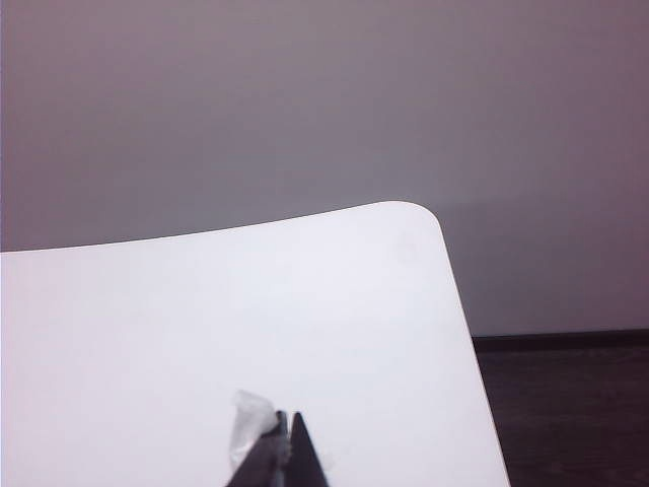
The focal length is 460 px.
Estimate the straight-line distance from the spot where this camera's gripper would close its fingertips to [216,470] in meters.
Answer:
0.224

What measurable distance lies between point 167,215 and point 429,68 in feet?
1.758

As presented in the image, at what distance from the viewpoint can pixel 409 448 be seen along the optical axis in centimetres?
28.1

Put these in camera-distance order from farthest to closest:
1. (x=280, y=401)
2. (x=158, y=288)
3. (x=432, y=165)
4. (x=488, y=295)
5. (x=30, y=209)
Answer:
(x=488, y=295), (x=30, y=209), (x=432, y=165), (x=158, y=288), (x=280, y=401)

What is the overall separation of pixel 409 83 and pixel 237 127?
0.913 ft

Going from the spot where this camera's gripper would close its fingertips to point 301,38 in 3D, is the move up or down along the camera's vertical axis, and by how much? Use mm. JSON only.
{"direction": "up", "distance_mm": 323}

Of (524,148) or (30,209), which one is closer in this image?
(524,148)

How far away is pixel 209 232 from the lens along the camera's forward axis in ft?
1.580

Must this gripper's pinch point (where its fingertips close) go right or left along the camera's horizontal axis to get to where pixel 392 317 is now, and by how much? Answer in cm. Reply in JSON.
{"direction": "right", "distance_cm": 5.8}

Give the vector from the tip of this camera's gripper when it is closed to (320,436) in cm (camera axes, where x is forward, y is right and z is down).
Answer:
(19.8, 0.3, 8.7)

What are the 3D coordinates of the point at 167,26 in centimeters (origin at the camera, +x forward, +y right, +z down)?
(64.6, -22.6, -30.0)

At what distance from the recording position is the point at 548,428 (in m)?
0.968

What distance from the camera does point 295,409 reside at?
1.026ft

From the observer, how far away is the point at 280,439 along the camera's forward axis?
0.088m

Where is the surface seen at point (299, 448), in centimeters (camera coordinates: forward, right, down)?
(8.5, -0.6, 3.8)

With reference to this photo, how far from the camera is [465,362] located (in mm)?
322

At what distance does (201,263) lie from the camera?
0.446m

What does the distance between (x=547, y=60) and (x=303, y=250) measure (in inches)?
18.70

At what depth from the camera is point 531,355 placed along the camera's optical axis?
3.616 feet

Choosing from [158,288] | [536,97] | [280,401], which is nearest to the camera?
[280,401]

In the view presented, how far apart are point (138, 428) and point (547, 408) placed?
94.0 cm

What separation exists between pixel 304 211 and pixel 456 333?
54.7cm

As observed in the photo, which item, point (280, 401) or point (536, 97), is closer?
point (280, 401)

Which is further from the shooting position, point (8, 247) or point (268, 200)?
point (8, 247)

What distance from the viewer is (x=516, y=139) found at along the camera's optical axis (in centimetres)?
74.0

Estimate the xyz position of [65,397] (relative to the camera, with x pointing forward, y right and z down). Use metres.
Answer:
(0.344, -0.197, 0.115)

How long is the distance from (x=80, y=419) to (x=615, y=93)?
0.775 m
